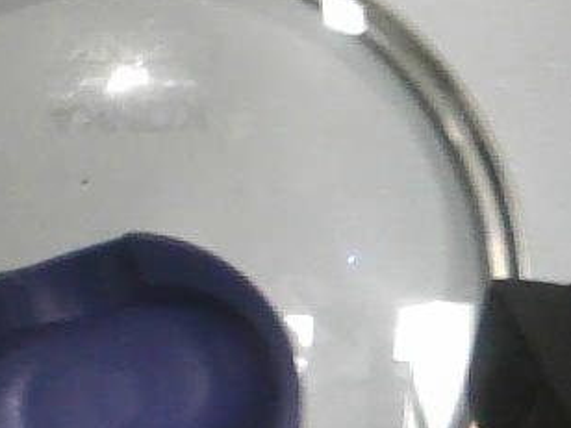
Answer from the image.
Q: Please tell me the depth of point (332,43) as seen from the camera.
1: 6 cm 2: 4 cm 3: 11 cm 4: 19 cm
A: 4
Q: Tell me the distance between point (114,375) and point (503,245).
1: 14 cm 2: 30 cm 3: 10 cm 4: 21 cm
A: 3
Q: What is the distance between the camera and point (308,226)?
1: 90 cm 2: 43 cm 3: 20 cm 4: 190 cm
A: 3
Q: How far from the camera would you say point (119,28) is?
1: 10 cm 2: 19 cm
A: 2
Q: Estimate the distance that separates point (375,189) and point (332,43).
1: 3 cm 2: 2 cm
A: 1
